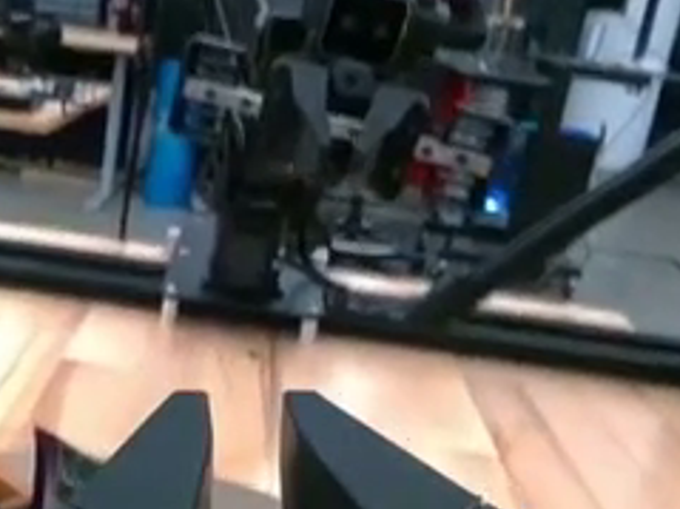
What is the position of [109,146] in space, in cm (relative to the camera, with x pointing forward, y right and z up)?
(362.7, -92.9, 43.7)

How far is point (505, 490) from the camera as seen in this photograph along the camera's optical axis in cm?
53.4

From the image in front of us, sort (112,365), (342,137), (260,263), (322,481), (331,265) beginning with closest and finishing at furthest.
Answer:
(322,481)
(342,137)
(112,365)
(260,263)
(331,265)

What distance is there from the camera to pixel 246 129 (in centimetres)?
52.1

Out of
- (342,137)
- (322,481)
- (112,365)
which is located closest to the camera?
(322,481)

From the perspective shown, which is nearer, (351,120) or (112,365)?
(351,120)

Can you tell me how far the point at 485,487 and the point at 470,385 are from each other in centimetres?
15.1

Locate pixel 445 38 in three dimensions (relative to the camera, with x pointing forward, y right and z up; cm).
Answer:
(53.9, 5.6, 12.1)

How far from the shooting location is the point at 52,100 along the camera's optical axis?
80.41 inches

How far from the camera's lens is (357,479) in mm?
81

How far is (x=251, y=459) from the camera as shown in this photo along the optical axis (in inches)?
20.05

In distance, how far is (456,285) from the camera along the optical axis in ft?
2.378

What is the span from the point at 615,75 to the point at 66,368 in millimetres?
3541

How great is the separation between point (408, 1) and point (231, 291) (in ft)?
0.940

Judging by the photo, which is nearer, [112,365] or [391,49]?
[391,49]

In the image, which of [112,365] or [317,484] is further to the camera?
[112,365]

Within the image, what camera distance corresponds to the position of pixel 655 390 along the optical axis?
73.9cm

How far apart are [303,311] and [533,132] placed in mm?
3221

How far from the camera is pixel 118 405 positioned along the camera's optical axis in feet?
1.764

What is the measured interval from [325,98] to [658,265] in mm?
3831

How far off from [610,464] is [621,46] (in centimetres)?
368.8

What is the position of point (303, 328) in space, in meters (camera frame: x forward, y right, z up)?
(0.704, -0.030, -0.056)

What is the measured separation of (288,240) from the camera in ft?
2.397
